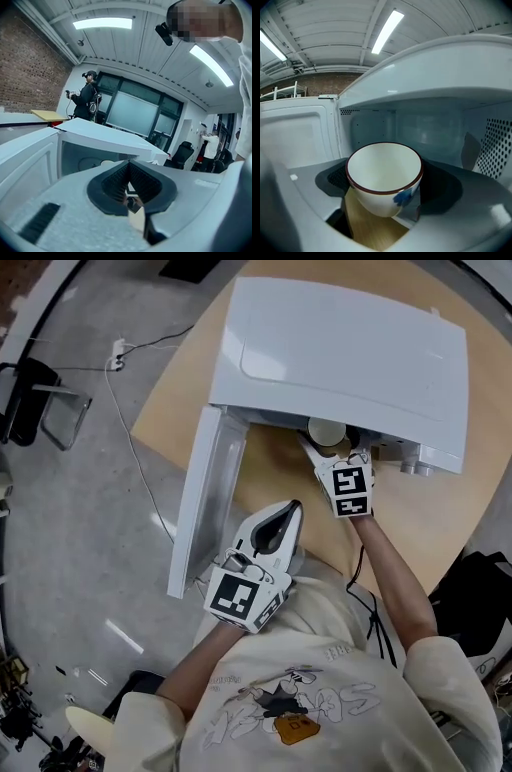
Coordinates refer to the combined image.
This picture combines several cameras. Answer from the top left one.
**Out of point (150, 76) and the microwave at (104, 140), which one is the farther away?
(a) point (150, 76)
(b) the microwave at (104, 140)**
a

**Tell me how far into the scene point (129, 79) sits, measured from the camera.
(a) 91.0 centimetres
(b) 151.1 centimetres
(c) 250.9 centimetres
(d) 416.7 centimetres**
c

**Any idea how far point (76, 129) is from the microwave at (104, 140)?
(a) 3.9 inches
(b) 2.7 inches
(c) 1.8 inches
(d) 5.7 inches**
a

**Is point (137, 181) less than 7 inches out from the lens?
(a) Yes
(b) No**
a

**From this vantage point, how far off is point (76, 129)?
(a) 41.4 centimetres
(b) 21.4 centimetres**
b

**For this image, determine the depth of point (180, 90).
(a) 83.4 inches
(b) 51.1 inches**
a

